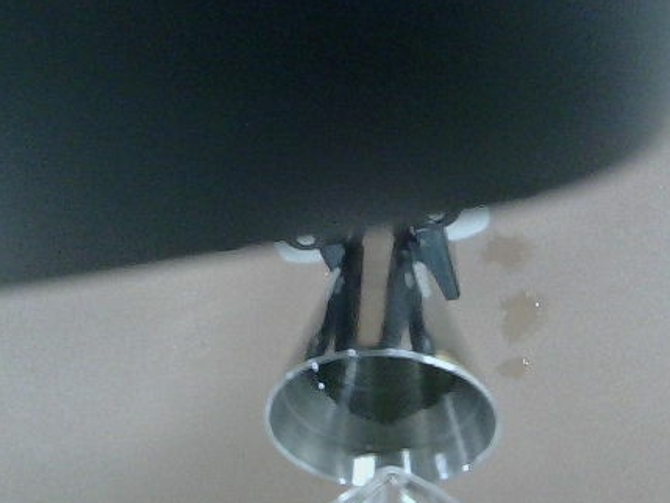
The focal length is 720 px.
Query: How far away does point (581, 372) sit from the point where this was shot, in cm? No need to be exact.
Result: 37 cm
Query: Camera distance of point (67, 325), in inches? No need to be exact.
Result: 16 in
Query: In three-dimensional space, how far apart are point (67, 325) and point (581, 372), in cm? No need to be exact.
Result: 28 cm
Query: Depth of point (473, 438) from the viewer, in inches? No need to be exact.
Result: 6 in
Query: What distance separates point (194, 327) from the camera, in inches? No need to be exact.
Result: 15 in
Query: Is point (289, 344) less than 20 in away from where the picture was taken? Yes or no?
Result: yes
